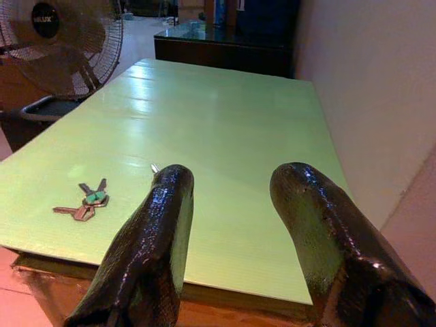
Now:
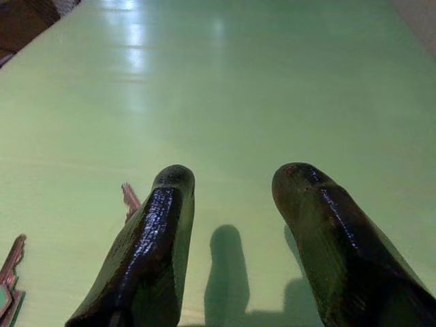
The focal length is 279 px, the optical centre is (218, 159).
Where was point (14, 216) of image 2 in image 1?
[98, 175]
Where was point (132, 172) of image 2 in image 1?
[151, 164]
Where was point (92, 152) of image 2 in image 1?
[132, 155]
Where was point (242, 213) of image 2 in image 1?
[200, 181]
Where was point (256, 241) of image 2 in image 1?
[204, 190]
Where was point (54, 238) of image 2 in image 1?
[117, 183]
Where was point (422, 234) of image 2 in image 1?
hidden
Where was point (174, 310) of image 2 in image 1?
on the gripper
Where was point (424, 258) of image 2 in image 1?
[269, 200]
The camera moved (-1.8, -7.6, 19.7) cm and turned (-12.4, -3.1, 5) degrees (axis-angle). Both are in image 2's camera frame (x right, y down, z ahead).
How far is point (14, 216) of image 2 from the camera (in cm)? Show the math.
In image 1: (98, 175)
Lens distortion: small
With the camera's turn undone = (98, 175) rotated by (12.4, 3.1, -5) degrees = (114, 124)
Parallax in x = 114 - 14 = 100 px
Pixels from centre = 114 - 218 = -104 px
Depth = (focal length * move right - pixels from centre * move ahead) / parallax = (279 * (-1.8) - (-104) * 19.7) / 100 = (-502.2 - (-2048.8)) / 100 = 1546.6 / 100 = 15.5 cm
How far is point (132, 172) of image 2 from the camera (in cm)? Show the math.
In image 1: (151, 164)
Lens distortion: small
With the camera's turn undone = (151, 164) rotated by (12.4, 3.1, -5) degrees = (164, 109)
Parallax in y = 109 - 172 = -63 px
Pixels from centre = 109 - 159 = -50 px
Depth = (focal length * move down - pixels from centre * move ahead) / parallax = (279 * (-7.6) - (-50) * 19.7) / (-63) = (-2120.4 - (-985)) / (-63) = -1135.4 / (-63) = 18.0 cm
